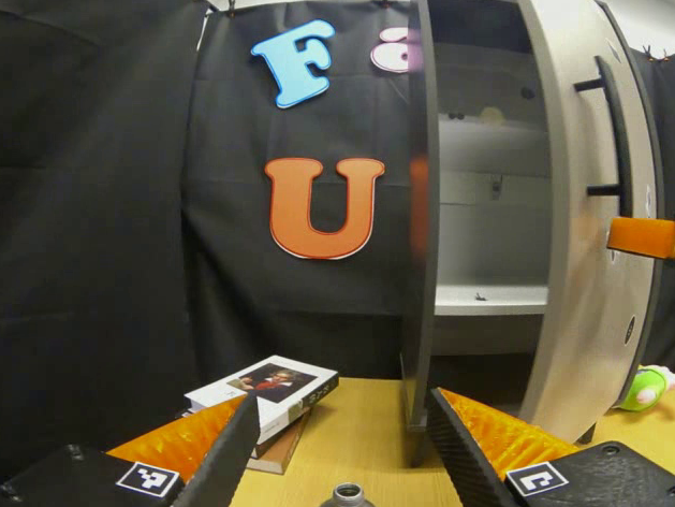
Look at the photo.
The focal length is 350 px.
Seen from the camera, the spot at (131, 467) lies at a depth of 2.5 in.
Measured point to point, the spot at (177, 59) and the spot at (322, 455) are 44.5 in apart.
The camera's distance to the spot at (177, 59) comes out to 29.6 in.
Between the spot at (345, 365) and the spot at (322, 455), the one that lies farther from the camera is the spot at (345, 365).
